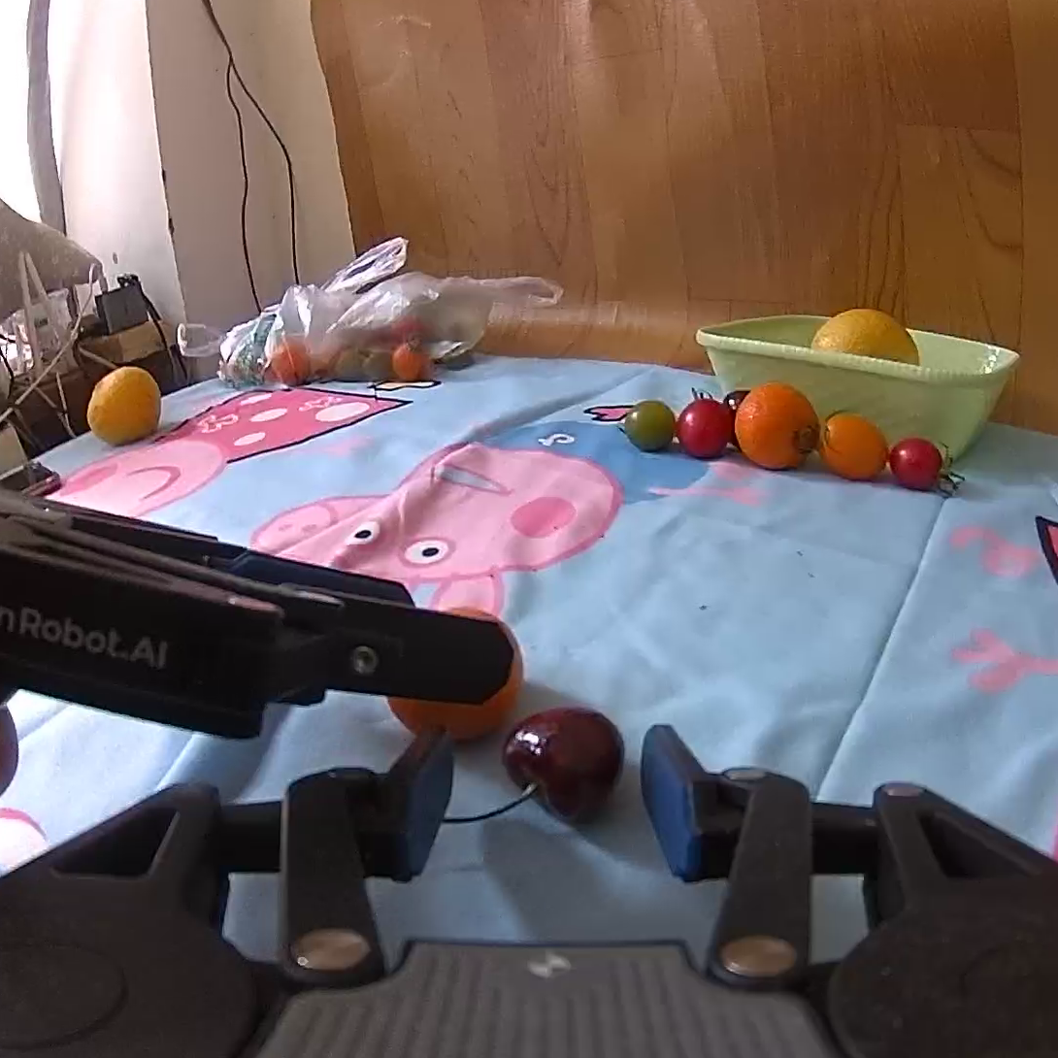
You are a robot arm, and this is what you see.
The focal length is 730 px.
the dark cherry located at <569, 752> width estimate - 2.5 cm.
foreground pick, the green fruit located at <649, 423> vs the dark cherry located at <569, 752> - The dark cherry.
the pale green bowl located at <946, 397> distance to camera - 29.9 cm.
